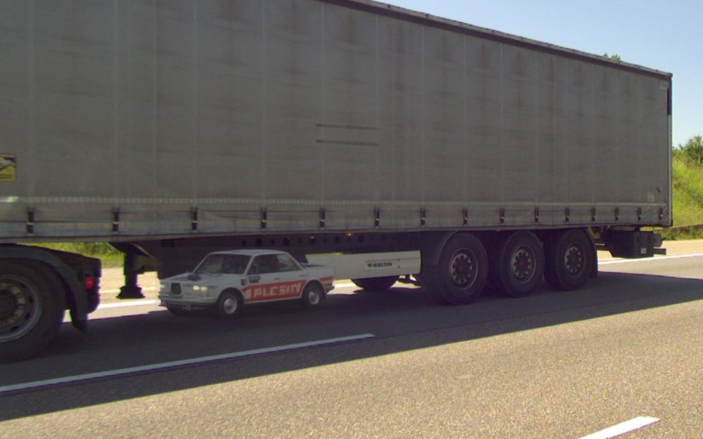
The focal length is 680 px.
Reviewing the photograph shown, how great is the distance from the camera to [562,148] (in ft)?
35.7

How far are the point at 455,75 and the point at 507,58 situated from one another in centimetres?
113

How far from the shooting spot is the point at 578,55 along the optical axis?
11091 millimetres

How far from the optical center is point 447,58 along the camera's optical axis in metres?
9.42

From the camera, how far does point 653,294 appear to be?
34.1 ft

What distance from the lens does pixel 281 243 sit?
341 inches

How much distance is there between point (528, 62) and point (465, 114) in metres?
1.63

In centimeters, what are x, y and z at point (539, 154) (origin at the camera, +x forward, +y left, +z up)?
(1054, -298, 99)

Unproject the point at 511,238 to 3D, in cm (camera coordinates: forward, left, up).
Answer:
(1035, -248, -29)

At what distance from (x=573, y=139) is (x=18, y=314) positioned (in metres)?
8.24

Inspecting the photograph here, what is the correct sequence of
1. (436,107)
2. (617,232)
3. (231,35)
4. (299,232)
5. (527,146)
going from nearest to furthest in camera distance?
(231,35)
(299,232)
(436,107)
(527,146)
(617,232)

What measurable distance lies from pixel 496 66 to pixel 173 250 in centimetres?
527

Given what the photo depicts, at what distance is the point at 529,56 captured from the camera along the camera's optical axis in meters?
10.4

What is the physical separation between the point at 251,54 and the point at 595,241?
688cm

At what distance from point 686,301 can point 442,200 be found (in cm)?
397

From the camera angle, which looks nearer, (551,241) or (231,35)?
(231,35)

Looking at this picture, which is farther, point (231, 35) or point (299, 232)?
point (299, 232)

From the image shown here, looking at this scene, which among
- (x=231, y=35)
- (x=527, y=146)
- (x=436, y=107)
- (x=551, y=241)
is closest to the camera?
(x=231, y=35)

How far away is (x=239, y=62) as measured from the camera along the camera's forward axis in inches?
304

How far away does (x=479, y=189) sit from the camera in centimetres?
982

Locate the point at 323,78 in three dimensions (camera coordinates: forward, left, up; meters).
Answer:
(8.31, 0.32, 1.65)

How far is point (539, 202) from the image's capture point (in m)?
10.5

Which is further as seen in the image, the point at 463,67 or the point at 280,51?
the point at 463,67
